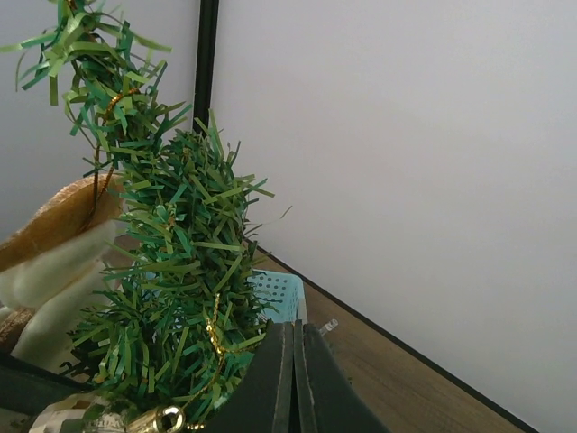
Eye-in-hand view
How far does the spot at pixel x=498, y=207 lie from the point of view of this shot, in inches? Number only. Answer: 20.7
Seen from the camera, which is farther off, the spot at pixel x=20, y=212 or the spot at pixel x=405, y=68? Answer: spot at pixel x=20, y=212
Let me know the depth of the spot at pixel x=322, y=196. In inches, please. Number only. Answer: 28.7
